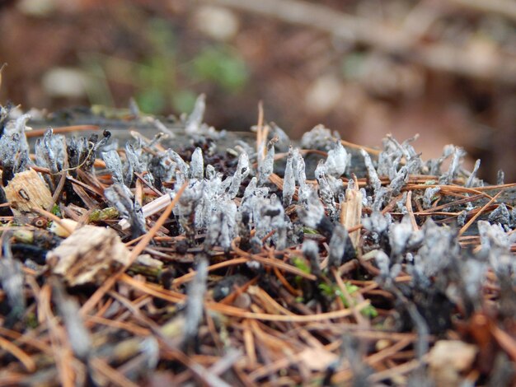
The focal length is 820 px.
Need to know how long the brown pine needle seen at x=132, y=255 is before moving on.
45 millimeters
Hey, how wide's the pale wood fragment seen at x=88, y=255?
15 millimeters
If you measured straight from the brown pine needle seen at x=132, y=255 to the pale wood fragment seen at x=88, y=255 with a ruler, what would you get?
14 millimeters
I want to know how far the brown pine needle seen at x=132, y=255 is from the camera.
224 millimeters
